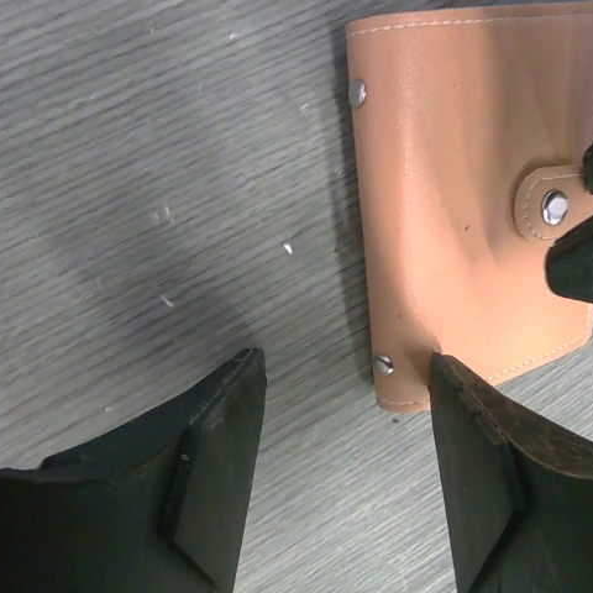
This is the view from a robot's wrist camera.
Straight-line range from the fingertips to the wallet near (479, 80): 8.2 cm.
